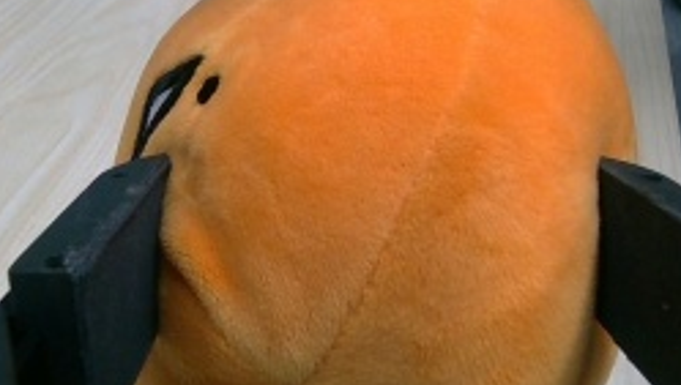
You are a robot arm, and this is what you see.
(1) Give the depth of point (72, 116) relative to the camera. I need it in cm.
Solution: Its depth is about 22.5 cm.
(2) How far does point (222, 189) lie from the point of view of this shot, in cm?
Solution: I'd estimate 7.4 cm.
(3) Tell me which of point (94, 113) and point (132, 189) sits nearer to the lens.
Solution: Point (132, 189) sits closer.
(4) how far away is point (132, 189) from point (562, 230)
I need it in cm.
Solution: It comes to 5.4 cm.
(5) Determine the distance from point (222, 189) to point (72, 116). I need it in cm.
Solution: I'd say 17.7 cm.
(6) What is the depth value of point (376, 1), in cm?
Solution: Somewhere near 7.9 cm.
(7) Find the depth of point (562, 230). I need it in cm.
Solution: Point (562, 230) sits about 7.5 cm away.
